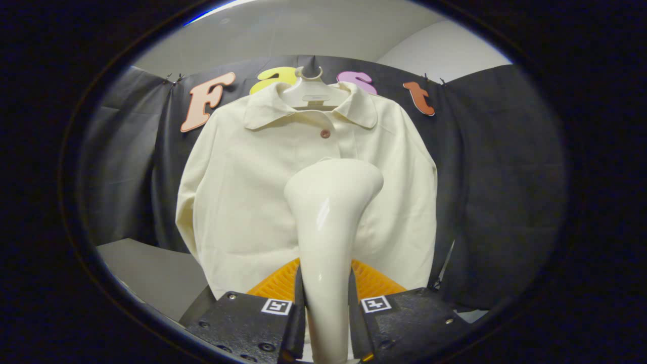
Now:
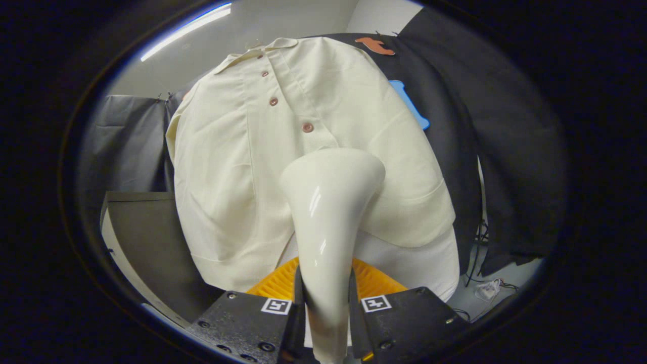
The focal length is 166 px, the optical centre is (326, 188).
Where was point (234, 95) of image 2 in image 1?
[288, 220]
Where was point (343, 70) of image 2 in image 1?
[413, 218]
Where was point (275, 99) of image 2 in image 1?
hidden
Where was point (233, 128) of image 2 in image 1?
hidden
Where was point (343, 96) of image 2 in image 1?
[399, 259]
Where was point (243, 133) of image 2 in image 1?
hidden
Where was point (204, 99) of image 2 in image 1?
[232, 187]
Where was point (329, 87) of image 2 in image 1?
[393, 247]
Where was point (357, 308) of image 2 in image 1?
on the gripper
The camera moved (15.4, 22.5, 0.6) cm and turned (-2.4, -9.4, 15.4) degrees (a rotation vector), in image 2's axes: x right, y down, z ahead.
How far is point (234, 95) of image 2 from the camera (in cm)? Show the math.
Match in image 1: (288, 220)
Lens distortion: too large to triangulate
Depth ≈ 20.5 cm
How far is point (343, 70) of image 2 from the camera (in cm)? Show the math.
Match in image 1: (413, 218)
Lens distortion: too large to triangulate
Depth ≈ 20.2 cm
